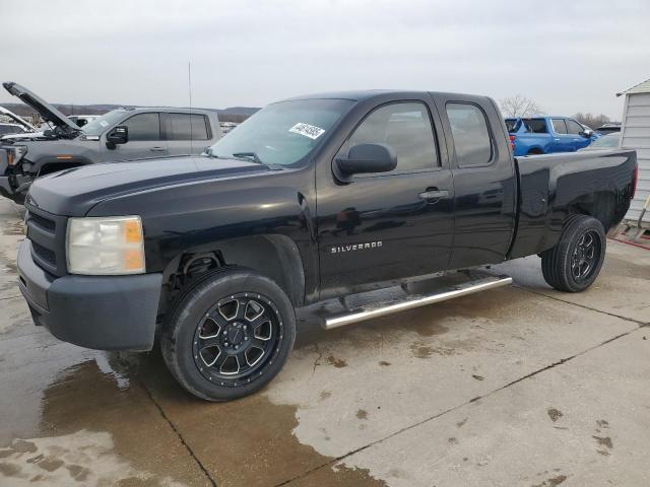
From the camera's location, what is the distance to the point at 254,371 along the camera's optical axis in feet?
10.6

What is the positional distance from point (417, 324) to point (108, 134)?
21.1 feet

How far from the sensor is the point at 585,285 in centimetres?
530

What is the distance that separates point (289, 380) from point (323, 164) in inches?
54.9

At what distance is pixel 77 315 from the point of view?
2.69 meters

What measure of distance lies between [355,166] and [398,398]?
4.67ft

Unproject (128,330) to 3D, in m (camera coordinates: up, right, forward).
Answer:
(-0.45, -1.01, 2.77)

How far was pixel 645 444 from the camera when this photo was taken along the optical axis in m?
2.74

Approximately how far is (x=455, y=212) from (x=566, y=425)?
1.63 meters

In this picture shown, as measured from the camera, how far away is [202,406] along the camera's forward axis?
3141mm

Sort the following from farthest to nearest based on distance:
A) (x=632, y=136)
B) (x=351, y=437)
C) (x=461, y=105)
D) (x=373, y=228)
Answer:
(x=632, y=136) → (x=461, y=105) → (x=373, y=228) → (x=351, y=437)

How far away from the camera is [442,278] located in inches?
219

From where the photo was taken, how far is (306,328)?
4.36 meters

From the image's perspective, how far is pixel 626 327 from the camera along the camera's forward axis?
14.3ft

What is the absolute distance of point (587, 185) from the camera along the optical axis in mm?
4953

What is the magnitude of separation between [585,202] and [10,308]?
5328mm

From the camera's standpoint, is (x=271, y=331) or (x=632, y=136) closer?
(x=271, y=331)

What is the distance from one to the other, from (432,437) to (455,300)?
7.86 ft

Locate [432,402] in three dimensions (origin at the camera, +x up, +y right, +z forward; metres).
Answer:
(-0.94, 0.63, 3.16)

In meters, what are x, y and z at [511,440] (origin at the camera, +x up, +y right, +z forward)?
(-1.02, 0.96, 2.77)

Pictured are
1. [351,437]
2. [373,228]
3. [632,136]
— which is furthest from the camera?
[632,136]

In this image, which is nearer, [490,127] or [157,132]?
[490,127]
